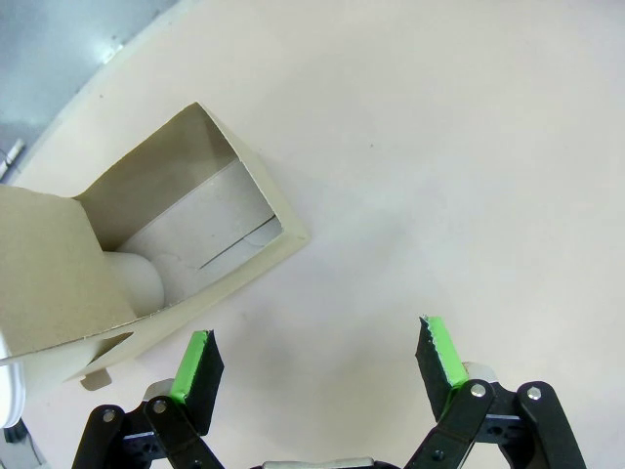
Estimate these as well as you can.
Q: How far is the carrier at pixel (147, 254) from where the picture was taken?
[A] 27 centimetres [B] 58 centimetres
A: A
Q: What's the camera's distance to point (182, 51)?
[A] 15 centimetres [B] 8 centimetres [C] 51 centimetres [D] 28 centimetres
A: D
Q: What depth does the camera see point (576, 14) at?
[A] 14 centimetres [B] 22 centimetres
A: B
